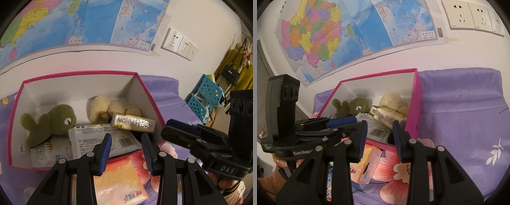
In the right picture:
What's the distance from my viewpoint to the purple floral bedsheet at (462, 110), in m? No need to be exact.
0.18 m
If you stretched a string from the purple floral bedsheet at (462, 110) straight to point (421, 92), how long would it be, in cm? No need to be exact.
13 cm
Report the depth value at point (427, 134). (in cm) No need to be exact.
19 cm
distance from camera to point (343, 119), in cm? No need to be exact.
17 cm
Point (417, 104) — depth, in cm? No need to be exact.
18 cm
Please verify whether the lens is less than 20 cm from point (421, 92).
Nope
